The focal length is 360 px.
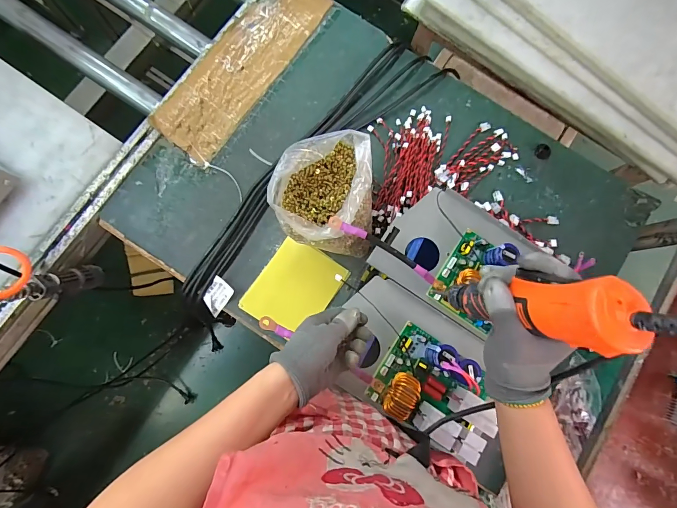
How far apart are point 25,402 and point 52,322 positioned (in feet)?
0.971

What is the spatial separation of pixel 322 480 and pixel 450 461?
9.31 inches

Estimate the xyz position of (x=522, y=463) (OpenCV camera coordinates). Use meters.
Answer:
(0.167, 0.190, 0.324)

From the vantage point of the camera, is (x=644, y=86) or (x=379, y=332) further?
(x=644, y=86)

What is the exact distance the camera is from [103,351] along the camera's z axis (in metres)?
1.253

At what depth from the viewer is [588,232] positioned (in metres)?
0.658

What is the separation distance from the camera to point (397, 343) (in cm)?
51.8

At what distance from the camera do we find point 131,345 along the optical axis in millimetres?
1261

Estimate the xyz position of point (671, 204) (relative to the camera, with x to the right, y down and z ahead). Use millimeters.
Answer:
(1420, -212, 1521)

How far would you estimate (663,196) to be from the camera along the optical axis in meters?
1.541

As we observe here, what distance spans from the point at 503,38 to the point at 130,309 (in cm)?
132.2

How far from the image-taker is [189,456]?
32.4 cm

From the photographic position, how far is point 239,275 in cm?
61.4

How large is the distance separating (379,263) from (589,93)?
46.1cm

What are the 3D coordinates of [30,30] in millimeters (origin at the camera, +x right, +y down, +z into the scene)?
(-577, -419, 669)

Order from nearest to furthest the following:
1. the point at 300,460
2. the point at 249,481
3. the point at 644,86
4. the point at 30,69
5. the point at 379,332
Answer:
the point at 249,481 < the point at 300,460 < the point at 379,332 < the point at 644,86 < the point at 30,69

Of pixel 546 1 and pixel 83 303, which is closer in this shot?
pixel 546 1

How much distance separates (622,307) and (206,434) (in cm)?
34.6

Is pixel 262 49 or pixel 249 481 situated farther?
pixel 262 49

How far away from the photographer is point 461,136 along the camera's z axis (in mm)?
670

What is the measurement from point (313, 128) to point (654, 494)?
0.807m

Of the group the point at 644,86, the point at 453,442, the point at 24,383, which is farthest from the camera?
the point at 24,383

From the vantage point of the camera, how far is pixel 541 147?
0.667 m
